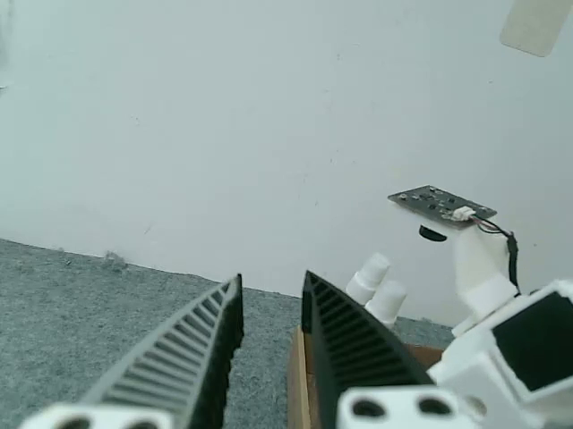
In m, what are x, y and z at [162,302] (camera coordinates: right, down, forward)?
(-0.140, 0.097, 0.461)

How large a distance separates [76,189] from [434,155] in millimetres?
431

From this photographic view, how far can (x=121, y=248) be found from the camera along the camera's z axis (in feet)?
1.696

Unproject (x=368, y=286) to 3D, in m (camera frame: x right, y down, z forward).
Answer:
(0.069, 0.057, 0.334)

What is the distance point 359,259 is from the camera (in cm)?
51.1

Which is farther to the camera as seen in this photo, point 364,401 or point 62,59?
point 62,59

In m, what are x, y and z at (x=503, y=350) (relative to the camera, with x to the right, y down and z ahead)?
(0.078, 0.047, 0.144)

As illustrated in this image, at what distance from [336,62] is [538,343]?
14.41 inches

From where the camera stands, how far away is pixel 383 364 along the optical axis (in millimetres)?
87

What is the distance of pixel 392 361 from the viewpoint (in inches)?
3.42

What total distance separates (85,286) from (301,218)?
0.261 metres

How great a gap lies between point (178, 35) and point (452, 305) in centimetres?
46.4

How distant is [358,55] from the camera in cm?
43.0

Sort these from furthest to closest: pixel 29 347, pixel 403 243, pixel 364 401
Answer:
pixel 403 243
pixel 29 347
pixel 364 401

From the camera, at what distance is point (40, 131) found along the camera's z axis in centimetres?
47.3

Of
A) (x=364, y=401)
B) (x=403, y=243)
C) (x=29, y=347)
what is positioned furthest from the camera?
(x=403, y=243)

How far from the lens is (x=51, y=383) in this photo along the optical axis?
335 millimetres

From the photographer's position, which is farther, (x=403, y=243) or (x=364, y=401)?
(x=403, y=243)

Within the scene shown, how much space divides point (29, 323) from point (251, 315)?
218 millimetres

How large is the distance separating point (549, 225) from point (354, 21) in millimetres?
335

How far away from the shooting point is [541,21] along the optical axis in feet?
1.364

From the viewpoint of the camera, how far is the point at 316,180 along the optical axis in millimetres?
482
